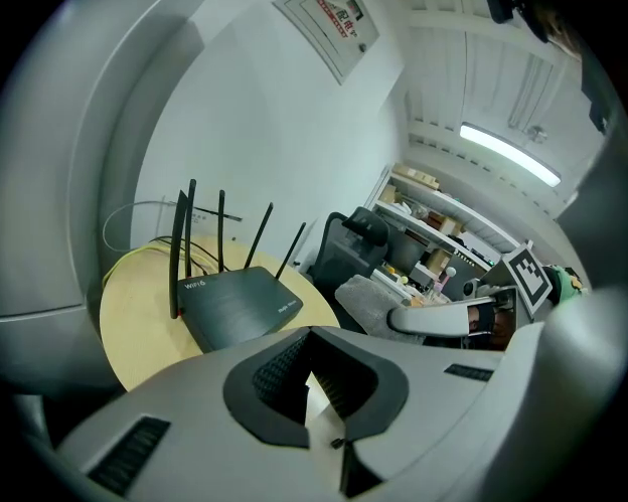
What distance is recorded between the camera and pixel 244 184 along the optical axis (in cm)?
54.1

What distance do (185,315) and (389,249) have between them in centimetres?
185.7

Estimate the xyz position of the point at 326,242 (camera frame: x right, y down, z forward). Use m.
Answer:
(0.084, -0.054, 1.006)

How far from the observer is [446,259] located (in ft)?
5.020

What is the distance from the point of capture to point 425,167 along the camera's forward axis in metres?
2.137

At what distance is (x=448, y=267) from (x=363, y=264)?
2.926ft

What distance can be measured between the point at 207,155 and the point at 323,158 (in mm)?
599

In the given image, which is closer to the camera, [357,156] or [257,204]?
[257,204]

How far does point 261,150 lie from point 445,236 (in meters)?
2.077

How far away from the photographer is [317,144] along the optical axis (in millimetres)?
689

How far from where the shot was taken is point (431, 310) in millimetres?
118

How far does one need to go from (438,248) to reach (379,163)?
1.306m

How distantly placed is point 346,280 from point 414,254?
0.966 meters

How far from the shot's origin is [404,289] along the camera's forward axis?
1.313 meters

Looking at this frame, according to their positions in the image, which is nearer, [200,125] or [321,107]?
[200,125]

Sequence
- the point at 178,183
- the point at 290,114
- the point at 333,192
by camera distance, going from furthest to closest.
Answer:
the point at 333,192 > the point at 290,114 > the point at 178,183

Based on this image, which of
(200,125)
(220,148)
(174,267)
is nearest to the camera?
(174,267)

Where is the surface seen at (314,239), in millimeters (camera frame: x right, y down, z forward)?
(4, -84, 1145)

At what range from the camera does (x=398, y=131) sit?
162.9cm

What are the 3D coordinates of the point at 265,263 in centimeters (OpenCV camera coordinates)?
(-18.6, 4.7, 56.3)

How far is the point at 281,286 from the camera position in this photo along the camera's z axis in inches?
15.88

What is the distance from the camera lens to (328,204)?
41.23 inches

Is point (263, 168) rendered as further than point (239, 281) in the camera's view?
Yes
